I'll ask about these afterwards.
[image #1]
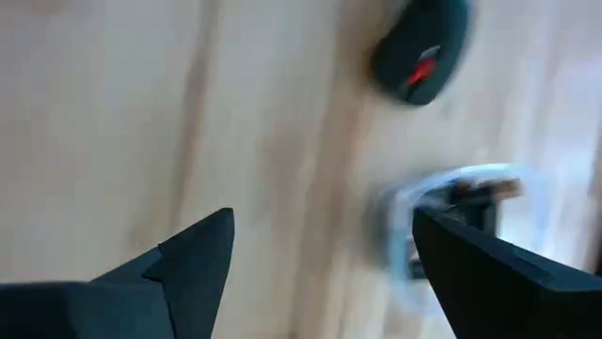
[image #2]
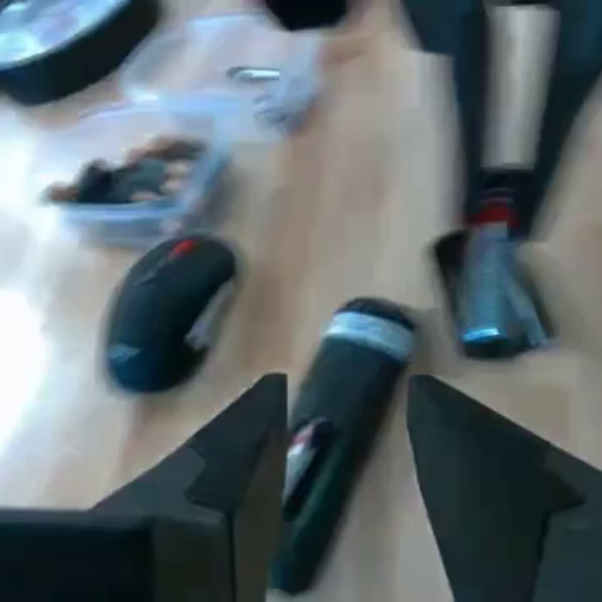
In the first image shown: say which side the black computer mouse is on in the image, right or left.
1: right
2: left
1
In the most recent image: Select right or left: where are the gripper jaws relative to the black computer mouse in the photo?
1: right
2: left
1
